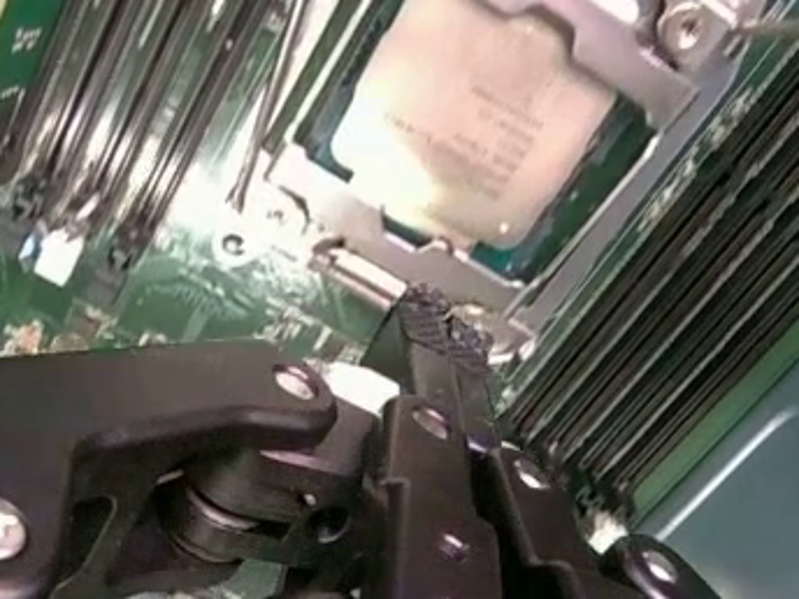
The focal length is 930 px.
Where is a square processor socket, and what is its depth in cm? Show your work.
Location: (470, 124)
Edges: (406, 224), (530, 17)
Span in pixels = √((530 - 406)² + (224 - 17)²) = 241 px
Actual span ≈ 4.4 cm
Depth = focal length · actual span / span in pixels = 930 · 4.4 / 241 = 17.0 cm
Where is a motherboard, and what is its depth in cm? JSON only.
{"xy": [247, 35], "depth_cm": 17.2}
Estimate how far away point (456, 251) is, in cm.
19.0
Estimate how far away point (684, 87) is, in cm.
17.1
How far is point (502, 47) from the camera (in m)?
0.169
